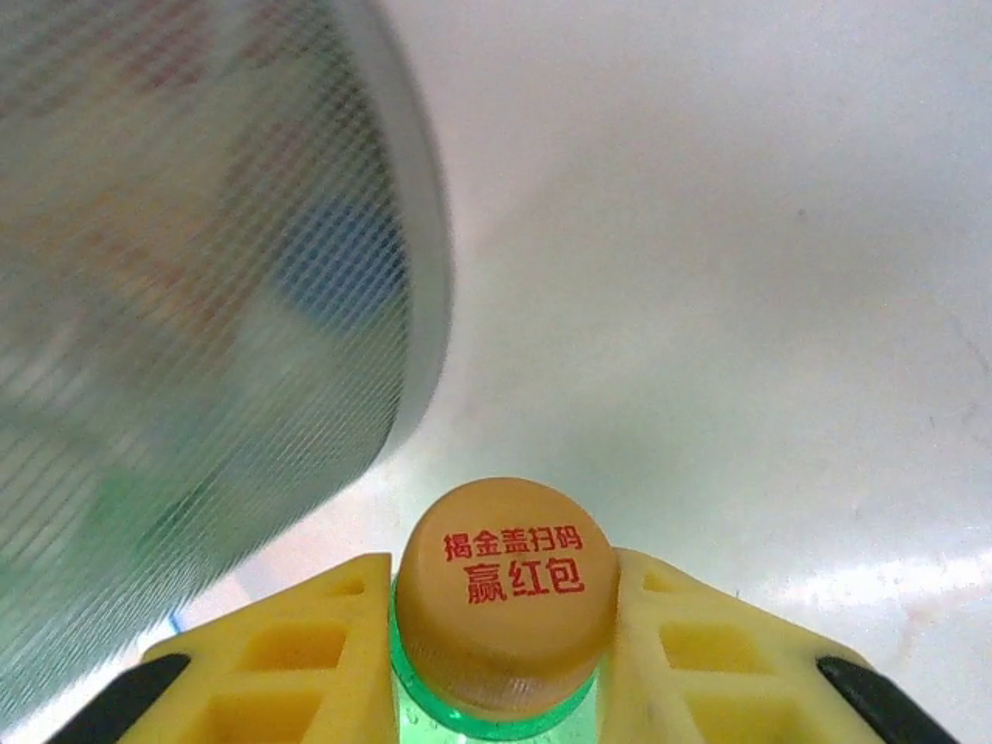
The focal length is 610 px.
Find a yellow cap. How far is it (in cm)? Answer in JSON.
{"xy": [507, 569], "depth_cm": 7.7}
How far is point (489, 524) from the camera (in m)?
0.082
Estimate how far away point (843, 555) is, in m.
0.131
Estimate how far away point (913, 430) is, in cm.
11.3
